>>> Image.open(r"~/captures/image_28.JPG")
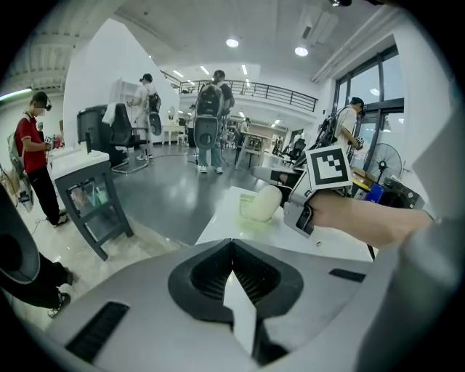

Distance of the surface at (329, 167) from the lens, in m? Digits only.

0.13

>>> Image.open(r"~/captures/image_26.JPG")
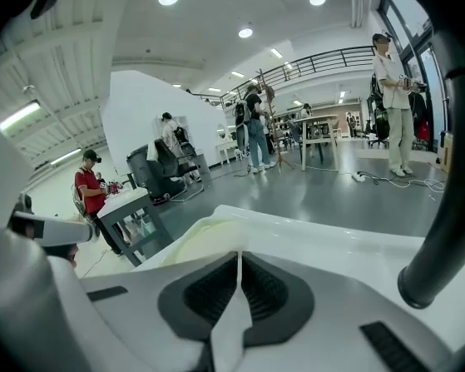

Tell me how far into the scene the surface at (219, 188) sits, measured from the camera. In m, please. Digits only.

2.05

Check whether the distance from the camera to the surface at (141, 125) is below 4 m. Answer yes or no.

Yes

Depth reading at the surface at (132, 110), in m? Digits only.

2.21

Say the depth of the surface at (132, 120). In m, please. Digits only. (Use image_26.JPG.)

2.23

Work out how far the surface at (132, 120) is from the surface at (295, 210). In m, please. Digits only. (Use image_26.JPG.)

3.44

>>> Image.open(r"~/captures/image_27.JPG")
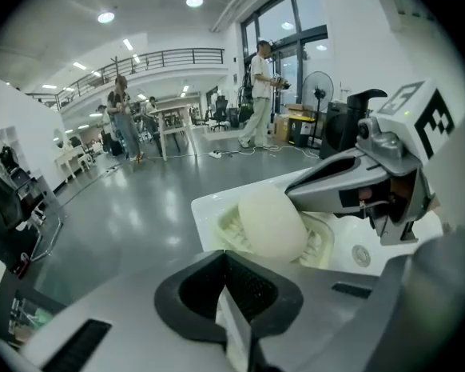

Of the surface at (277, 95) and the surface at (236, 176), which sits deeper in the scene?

surface at (277, 95)

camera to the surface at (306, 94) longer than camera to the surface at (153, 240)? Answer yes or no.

Yes

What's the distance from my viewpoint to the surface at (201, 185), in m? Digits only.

1.13

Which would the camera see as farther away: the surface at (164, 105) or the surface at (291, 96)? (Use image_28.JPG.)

surface at (291, 96)

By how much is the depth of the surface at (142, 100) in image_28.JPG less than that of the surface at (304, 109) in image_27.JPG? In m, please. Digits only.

0.87

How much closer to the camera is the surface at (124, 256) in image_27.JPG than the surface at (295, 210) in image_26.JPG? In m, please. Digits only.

0.48

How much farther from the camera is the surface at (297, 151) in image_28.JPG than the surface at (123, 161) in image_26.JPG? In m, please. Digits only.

1.67

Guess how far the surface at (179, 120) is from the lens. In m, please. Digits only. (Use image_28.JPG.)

4.16

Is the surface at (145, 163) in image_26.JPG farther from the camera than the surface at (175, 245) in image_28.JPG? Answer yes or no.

Yes

